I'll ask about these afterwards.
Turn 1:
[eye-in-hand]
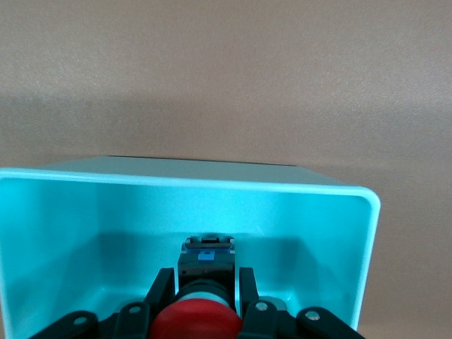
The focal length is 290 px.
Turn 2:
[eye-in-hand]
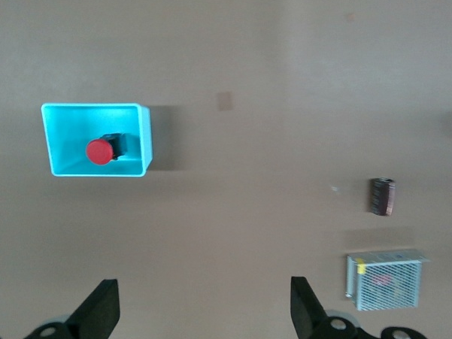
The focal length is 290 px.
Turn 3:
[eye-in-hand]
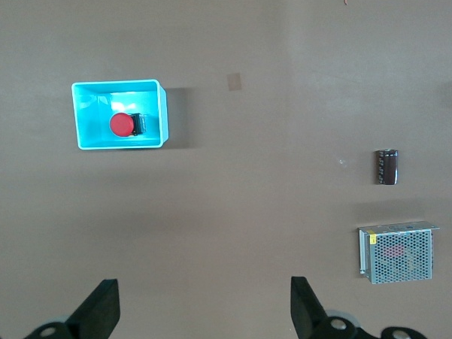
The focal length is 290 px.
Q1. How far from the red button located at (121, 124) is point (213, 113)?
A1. approximately 6.4 inches

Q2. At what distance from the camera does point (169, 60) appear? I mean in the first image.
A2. approximately 6.5 inches

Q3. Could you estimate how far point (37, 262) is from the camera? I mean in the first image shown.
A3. approximately 5.1 inches

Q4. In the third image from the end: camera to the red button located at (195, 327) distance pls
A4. approximately 4.2 inches

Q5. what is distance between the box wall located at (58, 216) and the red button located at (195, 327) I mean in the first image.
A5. approximately 3.4 inches

